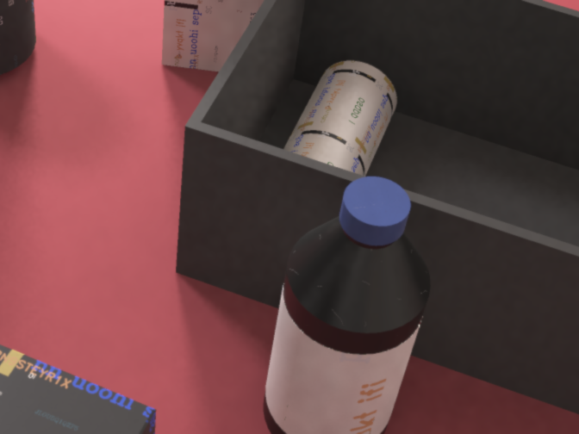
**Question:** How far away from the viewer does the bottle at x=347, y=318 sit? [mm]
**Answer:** 530 millimeters

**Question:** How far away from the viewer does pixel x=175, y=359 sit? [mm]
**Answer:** 652 millimeters

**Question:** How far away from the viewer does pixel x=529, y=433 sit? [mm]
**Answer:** 646 millimeters

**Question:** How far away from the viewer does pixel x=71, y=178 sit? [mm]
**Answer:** 736 millimeters

